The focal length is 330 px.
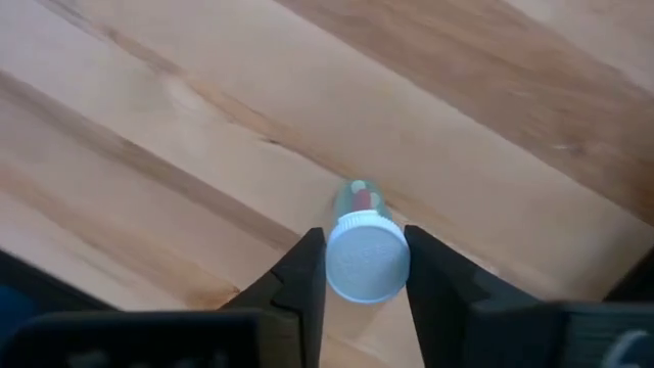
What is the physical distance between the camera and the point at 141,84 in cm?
15.0

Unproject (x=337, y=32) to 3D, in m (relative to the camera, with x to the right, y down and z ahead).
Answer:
(0.002, -0.064, 0.138)

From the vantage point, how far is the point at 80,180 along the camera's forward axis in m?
0.165

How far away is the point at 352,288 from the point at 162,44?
0.131m

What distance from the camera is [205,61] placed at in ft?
0.476

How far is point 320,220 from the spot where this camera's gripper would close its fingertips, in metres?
0.056

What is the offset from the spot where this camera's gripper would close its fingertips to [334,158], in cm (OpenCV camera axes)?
(-1.0, -3.0, 4.4)

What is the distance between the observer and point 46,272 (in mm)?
181

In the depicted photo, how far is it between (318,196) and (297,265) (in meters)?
0.082

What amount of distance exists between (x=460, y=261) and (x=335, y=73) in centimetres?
9.7

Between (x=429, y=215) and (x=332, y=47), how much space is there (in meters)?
0.088

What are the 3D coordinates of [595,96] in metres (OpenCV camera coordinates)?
(0.111, -0.037, 0.138)

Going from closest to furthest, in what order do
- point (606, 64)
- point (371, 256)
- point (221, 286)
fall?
point (371, 256) → point (606, 64) → point (221, 286)

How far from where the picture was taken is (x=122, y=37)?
0.144m

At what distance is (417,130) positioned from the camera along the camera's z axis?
0.147 meters

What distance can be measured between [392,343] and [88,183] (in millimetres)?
179

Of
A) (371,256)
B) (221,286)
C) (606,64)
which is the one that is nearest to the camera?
(371,256)

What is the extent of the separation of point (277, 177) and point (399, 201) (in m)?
0.059

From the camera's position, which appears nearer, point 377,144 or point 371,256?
point 371,256

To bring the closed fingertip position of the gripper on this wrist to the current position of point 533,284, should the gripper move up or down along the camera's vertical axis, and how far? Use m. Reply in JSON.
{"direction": "down", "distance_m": 0.032}

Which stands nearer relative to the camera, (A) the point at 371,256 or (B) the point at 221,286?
(A) the point at 371,256

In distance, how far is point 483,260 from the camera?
163 mm

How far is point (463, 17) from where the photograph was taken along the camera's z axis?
0.134m

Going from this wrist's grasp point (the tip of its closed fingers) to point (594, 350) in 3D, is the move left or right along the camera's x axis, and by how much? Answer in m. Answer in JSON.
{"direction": "right", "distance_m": 0.019}

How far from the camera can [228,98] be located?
0.488ft

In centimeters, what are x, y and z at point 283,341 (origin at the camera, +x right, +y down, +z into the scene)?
(-0.9, 2.7, 5.7)

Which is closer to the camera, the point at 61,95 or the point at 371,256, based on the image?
the point at 371,256
